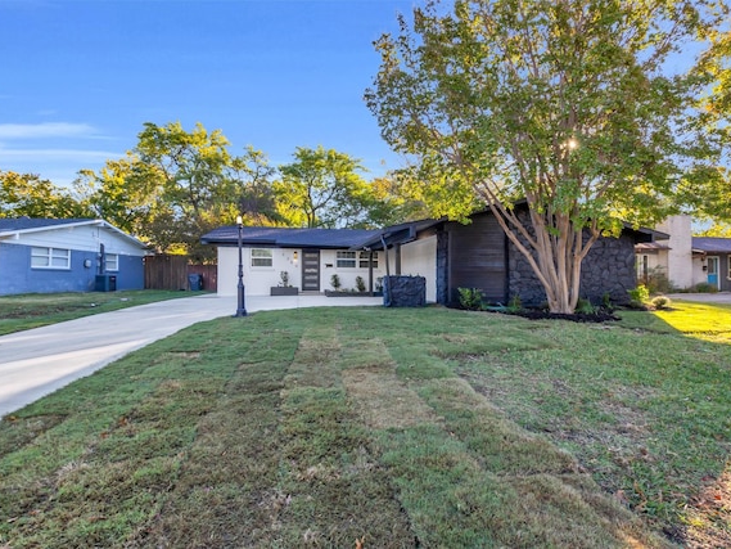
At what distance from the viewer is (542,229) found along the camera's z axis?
9.16 metres

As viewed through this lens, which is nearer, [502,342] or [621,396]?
[621,396]

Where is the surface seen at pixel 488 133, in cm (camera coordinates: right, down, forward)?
(255, -291, 737)

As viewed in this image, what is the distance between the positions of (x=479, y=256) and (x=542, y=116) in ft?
14.6

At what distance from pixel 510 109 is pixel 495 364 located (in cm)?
587

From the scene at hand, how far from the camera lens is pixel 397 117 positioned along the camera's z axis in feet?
30.2

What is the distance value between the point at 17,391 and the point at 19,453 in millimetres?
1737

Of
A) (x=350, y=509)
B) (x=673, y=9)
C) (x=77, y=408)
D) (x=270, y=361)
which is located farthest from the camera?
(x=673, y=9)

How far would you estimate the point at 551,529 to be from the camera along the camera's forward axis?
5.35 feet

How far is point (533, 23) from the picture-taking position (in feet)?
24.6

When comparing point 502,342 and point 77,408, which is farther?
point 502,342

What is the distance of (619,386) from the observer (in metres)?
3.79

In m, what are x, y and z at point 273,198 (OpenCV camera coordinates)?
(-6.82, -5.62, 27.04)

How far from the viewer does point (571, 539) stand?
61.9 inches

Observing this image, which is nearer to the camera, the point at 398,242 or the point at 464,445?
the point at 464,445

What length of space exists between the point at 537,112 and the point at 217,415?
27.6ft

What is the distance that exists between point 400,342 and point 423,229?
234 inches

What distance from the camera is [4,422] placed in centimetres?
293

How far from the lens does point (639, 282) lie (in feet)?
53.7

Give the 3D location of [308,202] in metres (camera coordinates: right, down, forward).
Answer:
(-4.25, -5.46, 27.62)

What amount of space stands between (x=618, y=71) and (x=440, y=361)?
7.34 meters

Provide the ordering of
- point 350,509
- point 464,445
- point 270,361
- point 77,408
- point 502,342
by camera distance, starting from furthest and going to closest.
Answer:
point 502,342 > point 270,361 > point 77,408 > point 464,445 > point 350,509

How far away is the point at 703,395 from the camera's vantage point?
350 cm
